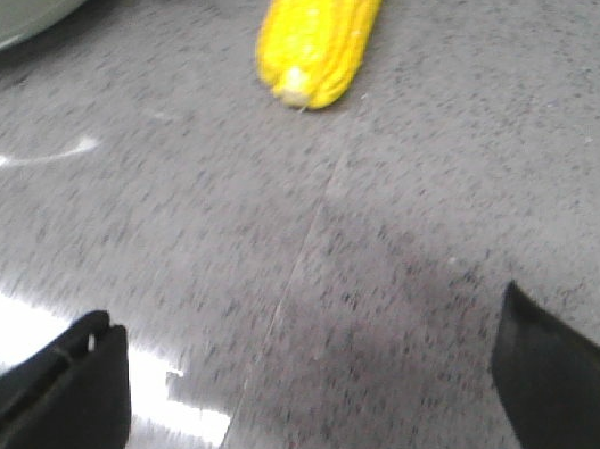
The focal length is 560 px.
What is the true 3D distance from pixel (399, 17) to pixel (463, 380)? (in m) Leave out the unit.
0.195
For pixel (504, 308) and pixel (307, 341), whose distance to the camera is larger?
pixel (307, 341)
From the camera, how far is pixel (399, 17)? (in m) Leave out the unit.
0.310
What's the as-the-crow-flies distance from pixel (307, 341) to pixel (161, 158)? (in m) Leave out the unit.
0.117
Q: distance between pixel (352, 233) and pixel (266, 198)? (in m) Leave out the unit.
0.047
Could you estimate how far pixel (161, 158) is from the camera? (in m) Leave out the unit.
0.283
